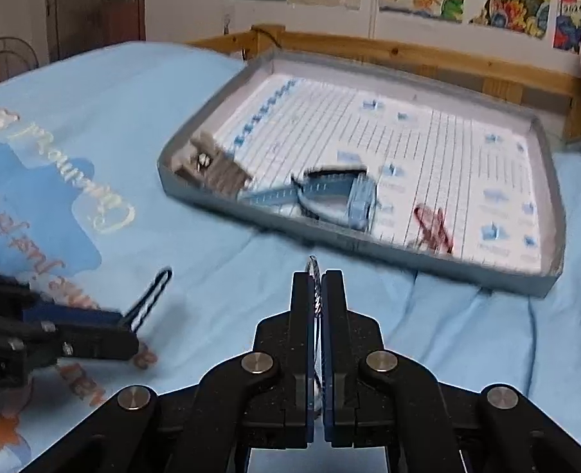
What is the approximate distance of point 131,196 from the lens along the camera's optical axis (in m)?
0.338

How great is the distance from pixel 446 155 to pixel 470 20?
83.0 centimetres

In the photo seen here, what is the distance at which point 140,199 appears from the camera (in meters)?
0.338

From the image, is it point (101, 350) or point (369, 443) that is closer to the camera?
point (369, 443)

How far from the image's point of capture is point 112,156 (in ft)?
1.204

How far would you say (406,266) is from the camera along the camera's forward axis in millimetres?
287

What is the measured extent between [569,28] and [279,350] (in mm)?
1191

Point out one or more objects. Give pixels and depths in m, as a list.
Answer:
- red clip [432,230]: 0.313 m
- tray [358,246]: 0.289 m

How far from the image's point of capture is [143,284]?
0.267 m

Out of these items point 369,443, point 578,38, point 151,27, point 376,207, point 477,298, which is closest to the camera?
point 369,443

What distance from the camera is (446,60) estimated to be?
97.6 cm

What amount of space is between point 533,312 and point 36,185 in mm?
434

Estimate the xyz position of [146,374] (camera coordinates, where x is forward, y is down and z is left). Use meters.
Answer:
(0.209, 0.082, 0.083)

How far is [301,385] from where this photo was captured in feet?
0.263

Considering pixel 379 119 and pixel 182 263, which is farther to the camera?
pixel 379 119

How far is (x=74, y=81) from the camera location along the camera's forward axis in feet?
1.456

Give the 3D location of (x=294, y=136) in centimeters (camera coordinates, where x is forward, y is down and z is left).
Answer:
(38.9, -10.1, -0.3)

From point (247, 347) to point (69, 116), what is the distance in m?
0.321
